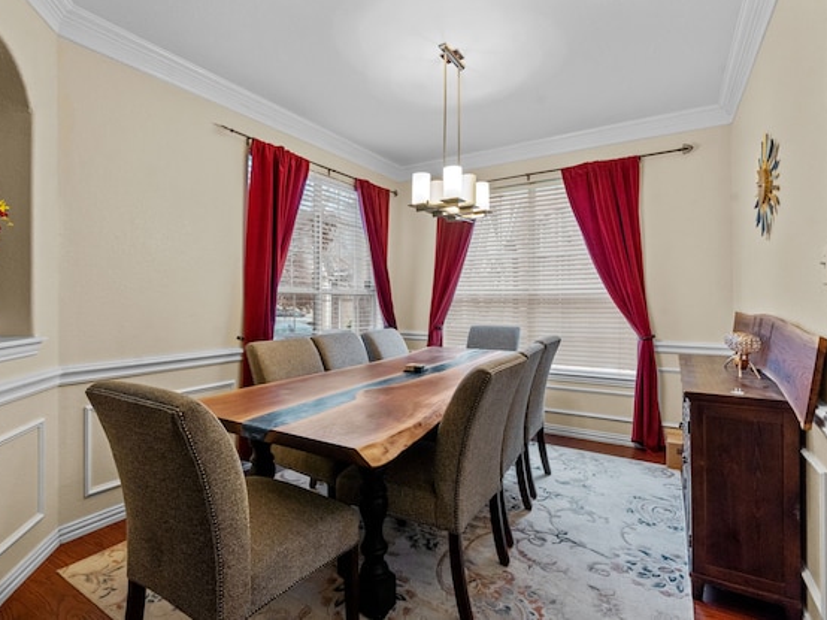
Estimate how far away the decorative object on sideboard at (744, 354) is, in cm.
205.3
